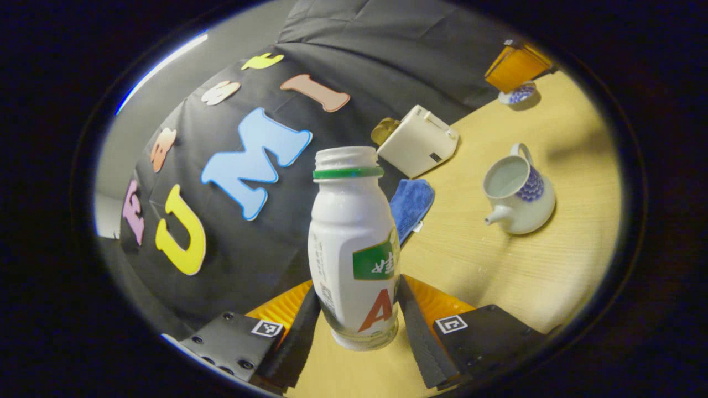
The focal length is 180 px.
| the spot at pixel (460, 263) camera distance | 20 centimetres |
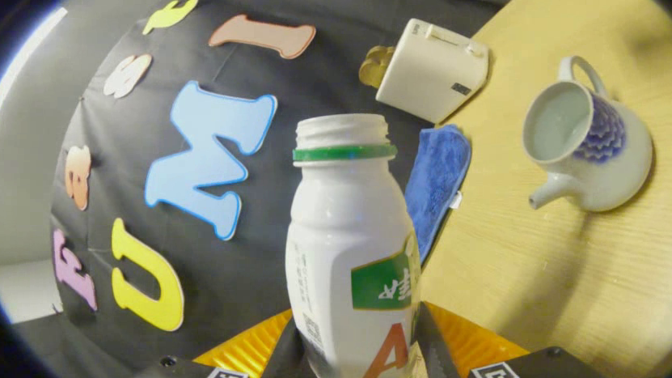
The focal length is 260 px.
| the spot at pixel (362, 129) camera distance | 9 centimetres |
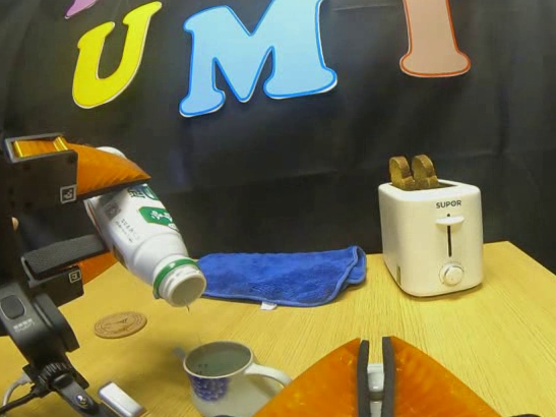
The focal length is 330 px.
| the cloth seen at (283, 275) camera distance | 52 centimetres |
